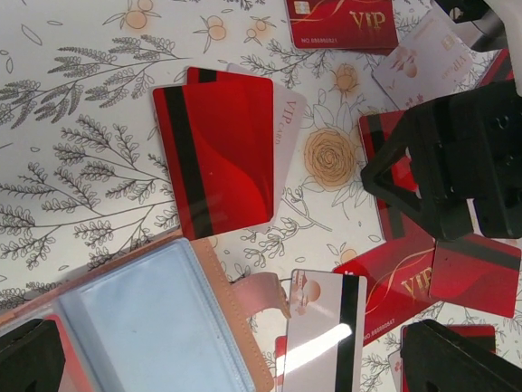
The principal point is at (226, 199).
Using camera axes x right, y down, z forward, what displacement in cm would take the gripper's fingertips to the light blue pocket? (-4.3, 2.3, 10.0)
